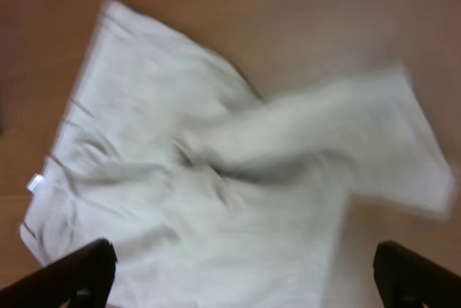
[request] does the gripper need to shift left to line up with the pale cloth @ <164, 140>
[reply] yes
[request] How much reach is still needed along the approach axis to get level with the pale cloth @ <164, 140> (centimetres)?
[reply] 30.3
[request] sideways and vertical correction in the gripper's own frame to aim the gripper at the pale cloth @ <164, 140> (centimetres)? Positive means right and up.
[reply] -11.9, -8.1
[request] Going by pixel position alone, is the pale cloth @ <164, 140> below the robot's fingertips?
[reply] no
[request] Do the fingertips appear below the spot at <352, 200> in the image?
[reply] yes
